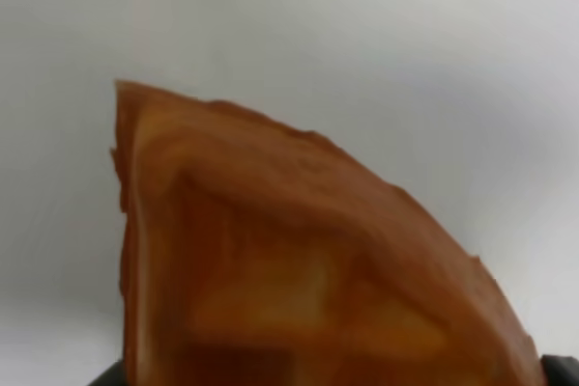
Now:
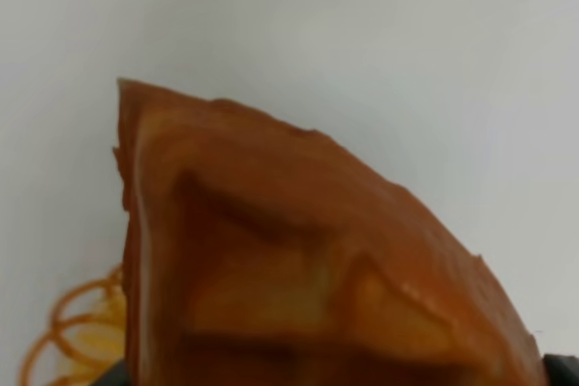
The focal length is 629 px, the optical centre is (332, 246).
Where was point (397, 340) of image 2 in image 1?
moved
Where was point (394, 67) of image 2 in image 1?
out of view
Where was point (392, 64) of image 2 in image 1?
out of view
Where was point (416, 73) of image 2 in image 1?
out of view
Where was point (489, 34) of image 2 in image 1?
out of view
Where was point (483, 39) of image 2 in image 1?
out of view
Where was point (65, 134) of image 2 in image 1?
out of view
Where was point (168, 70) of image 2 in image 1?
out of view
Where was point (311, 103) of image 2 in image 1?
out of view
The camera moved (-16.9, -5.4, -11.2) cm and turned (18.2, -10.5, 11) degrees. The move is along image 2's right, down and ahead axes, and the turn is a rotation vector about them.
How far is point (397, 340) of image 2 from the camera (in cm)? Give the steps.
Same point in image 1: it moved, so can't triangulate
Estimated depth: about 8.7 cm
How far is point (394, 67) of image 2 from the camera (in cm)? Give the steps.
Same point in image 1: out of view, so can't triangulate
Estimated depth: about 28.7 cm
